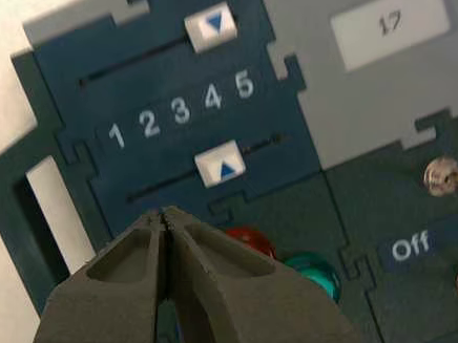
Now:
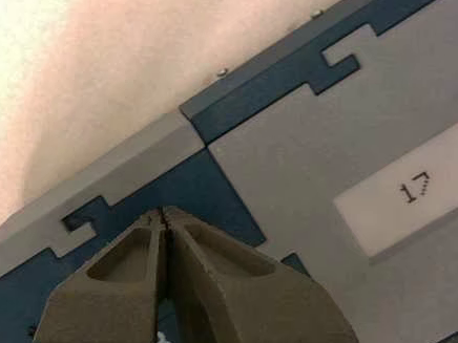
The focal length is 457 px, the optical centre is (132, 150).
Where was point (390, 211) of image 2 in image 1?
[369, 36]
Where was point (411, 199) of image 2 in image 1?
[385, 30]
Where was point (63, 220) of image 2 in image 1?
out of view
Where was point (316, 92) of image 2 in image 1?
out of view
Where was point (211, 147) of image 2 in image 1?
out of view
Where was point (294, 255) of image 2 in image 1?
[294, 56]
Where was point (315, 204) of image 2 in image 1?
[317, 18]
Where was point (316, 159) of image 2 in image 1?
out of view
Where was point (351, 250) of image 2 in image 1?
[336, 60]
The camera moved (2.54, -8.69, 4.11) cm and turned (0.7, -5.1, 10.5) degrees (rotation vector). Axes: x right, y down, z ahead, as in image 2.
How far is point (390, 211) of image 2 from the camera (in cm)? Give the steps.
In image 1: (369, 36)
Lens distortion: small
With the camera's turn undone = (369, 36) rotated by (-0.7, 5.1, -10.5) degrees = (396, -11)
Disparity in y = -11 − 211 = -222 px
Pixels from centre = -11 − 150 = -161 px
Depth = (focal length × move down − pixels from centre × move ahead) ÷ disparity = (457 × (-8.69) − (-161) × 4.11) ÷ (-222) = (-3971.33 − (-661.71)) ÷ (-222) = -3309.62 ÷ (-222) = 14.9 cm
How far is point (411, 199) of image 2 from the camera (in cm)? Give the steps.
In image 1: (385, 30)
Lens distortion: small
With the camera's turn undone = (385, 30) rotated by (-0.7, 5.1, -10.5) degrees = (412, -20)
Disparity in y = -20 − 199 = -219 px
Pixels from centre = -20 − 150 = -170 px
Depth = (focal length × move down − pixels from centre × move ahead) ÷ disparity = (457 × (-8.69) − (-170) × 4.11) ÷ (-219) = (-3971.33 − (-698.7)) ÷ (-219) = -3272.63 ÷ (-219) = 14.9 cm
